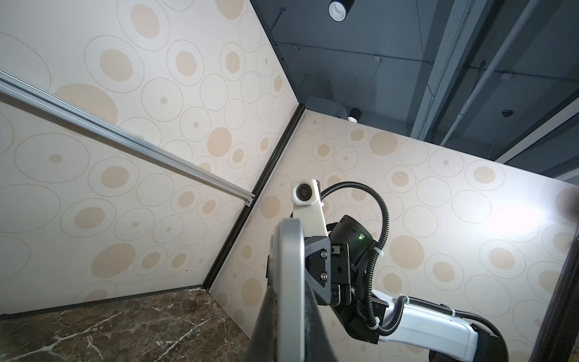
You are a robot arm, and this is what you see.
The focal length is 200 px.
> Could you work out the distance between the spot at pixel (521, 114) and the spot at pixel (387, 282) in millimetres?
About 2811 mm, straight-line.
> i need the depth for the spot at pixel (191, 276)
In millimetres, please.
About 868 mm.
> Tell me how far into the scene the spot at pixel (387, 282) sits, measured from the camera. In millimetres, please.
691 mm, roughly.
